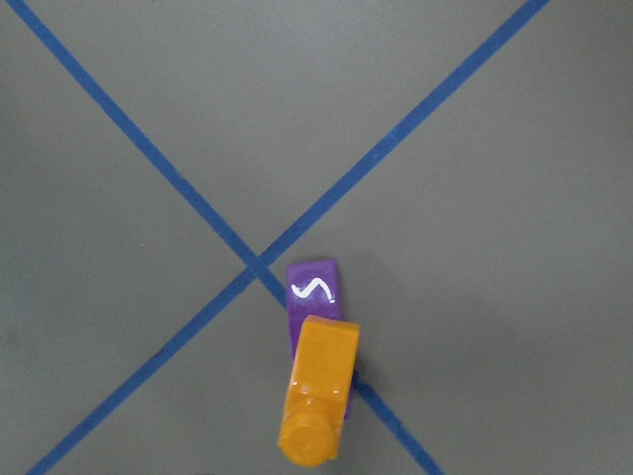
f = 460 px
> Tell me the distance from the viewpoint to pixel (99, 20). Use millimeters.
326 mm
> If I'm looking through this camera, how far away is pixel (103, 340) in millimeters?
332 mm
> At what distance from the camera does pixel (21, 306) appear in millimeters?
341 mm
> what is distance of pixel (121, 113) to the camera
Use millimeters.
325 mm
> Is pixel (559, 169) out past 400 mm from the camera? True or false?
false
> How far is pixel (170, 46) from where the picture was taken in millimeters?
319 mm
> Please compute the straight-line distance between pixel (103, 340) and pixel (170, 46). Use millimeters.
216 mm
